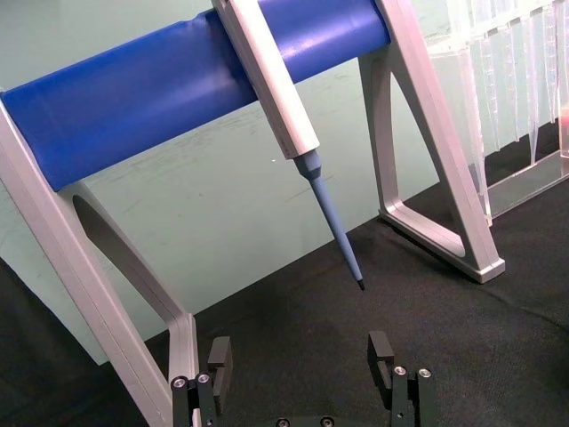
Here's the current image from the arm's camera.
Give the depth of the surface at (x=46, y=64) relative to the camera. I need it in cm. Don't use digits.
Answer: fifty-four centimetres
Please compute the straight-line distance between the surface at (x=46, y=64) and the surface at (x=108, y=54). I need it in cm. Don't use digits.
Answer: forty-two centimetres
Identify the one closer to the camera: the surface at (x=547, y=264) or the surface at (x=378, y=245).
Answer: the surface at (x=547, y=264)
nearer the camera? the surface at (x=138, y=121) or the surface at (x=507, y=170)
Answer: the surface at (x=138, y=121)
What's the z-distance of the surface at (x=108, y=54) from the camera? I need it in cm. Don't use digits.
Answer: twenty-three centimetres
Tell me how far into the scene the surface at (x=549, y=307) sits, measured from the camera. I need it in cm. Don't use digits.
Answer: twenty-five centimetres
Determine the distance from the surface at (x=549, y=307) to the surface at (x=138, y=121). I need it in cm. Don't use digits.
Answer: thirty-two centimetres
